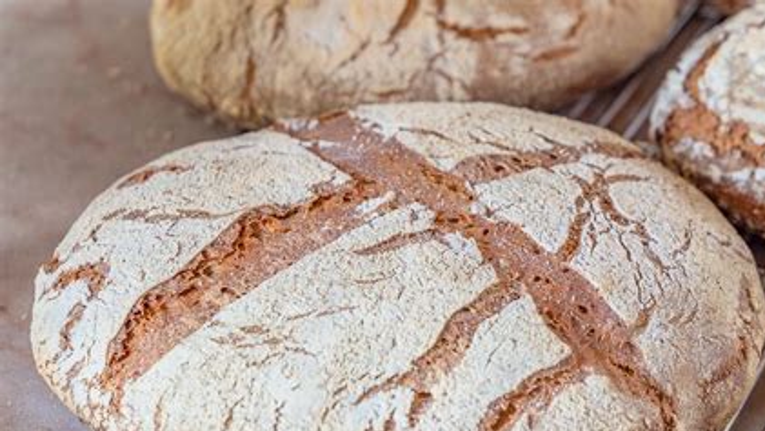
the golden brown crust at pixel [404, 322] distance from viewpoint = 63.8cm
